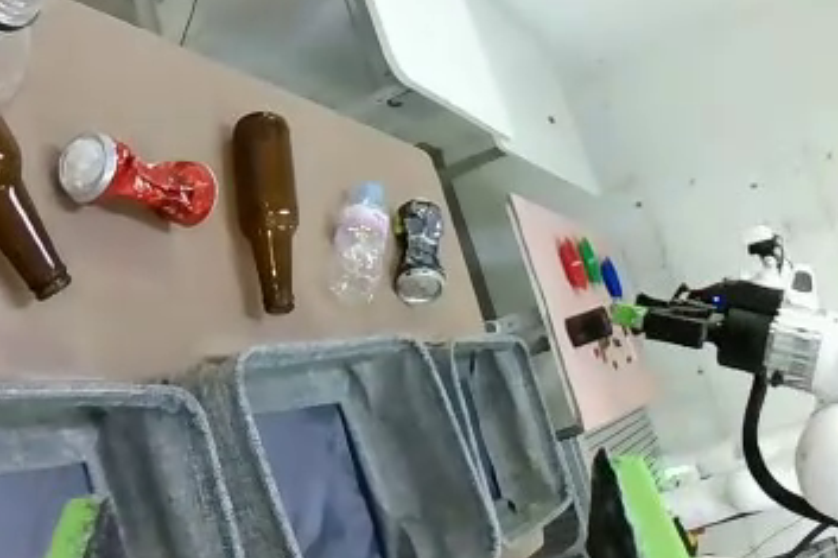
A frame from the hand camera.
Let me know the depth of the red can located at 98,167.
A. 1035mm
B. 569mm
Answer: B
Give an estimate of the distance between the brown bottle located at 262,138 and the red can located at 98,167.
A. 392mm
B. 231mm
Answer: B
How far away from the viewer does the brown bottle located at 262,138 sit?
A. 373mm
B. 180mm
C. 772mm
Answer: C
Can the hand, opened 40mm, get around the brown bottle located at 262,138?
A. No
B. Yes
Answer: A
